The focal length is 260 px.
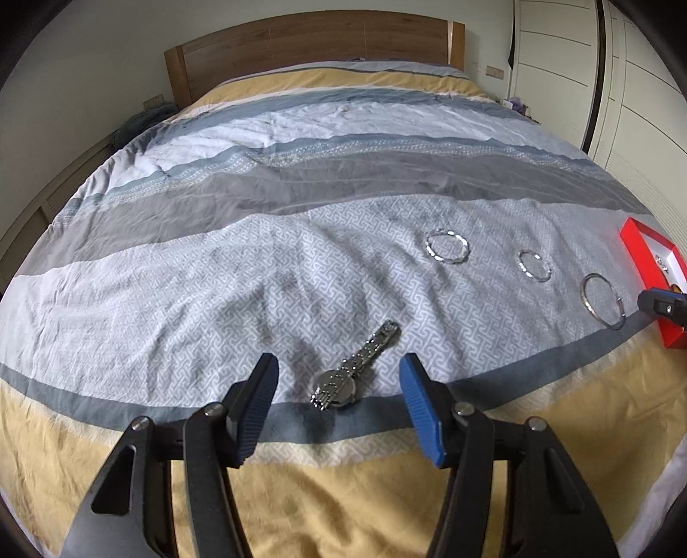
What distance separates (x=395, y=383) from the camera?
0.466 ft

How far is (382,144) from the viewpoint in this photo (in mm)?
381

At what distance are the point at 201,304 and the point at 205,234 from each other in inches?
3.79

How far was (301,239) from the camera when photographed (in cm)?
21.7

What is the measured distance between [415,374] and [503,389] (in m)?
0.082

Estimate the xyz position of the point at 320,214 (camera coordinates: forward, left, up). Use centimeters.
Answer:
(24.3, 1.9, 7.0)

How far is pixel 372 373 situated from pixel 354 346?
2.0 cm

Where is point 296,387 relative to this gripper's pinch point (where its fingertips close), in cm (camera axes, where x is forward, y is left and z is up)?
(1.1, 2.4, -2.1)

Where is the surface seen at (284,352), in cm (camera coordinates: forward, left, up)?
(15.5, 3.4, -3.9)

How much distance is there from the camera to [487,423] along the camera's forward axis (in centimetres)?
6.4

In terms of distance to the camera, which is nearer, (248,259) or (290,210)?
(248,259)

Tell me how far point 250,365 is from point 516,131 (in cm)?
83.7

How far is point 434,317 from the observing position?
0.166m

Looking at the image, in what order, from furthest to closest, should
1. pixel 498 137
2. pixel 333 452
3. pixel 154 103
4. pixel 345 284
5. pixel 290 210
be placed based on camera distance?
pixel 154 103 > pixel 498 137 > pixel 290 210 > pixel 345 284 > pixel 333 452

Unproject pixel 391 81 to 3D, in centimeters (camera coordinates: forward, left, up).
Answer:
(92.4, -23.9, 96.1)

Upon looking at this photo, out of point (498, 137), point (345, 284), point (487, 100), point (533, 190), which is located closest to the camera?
point (345, 284)

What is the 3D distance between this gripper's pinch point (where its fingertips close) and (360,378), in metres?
0.025

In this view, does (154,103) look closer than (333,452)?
No

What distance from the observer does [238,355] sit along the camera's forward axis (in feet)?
0.506

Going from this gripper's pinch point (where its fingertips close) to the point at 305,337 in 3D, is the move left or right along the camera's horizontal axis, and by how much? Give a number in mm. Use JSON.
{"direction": "left", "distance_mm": 21}

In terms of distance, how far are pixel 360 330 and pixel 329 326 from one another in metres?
0.020

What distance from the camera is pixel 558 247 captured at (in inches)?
8.27

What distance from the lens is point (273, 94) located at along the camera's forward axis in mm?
858

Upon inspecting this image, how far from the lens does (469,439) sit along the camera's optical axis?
0.059 metres

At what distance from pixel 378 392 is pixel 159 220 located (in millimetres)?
322

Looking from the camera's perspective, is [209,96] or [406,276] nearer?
[406,276]

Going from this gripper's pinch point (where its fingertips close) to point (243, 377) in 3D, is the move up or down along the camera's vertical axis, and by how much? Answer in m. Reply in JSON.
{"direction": "down", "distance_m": 0.019}
